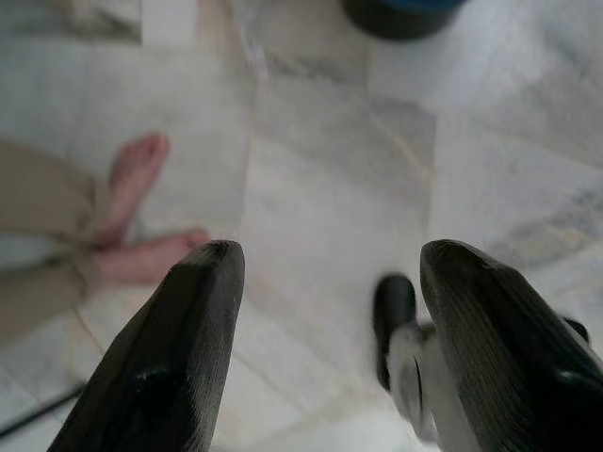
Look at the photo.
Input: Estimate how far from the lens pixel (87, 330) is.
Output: It's roughly 73.8cm from the lens.
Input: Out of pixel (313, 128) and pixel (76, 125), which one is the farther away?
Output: That would be pixel (76, 125).
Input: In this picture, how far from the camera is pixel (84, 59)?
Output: Estimated at 81.9cm.
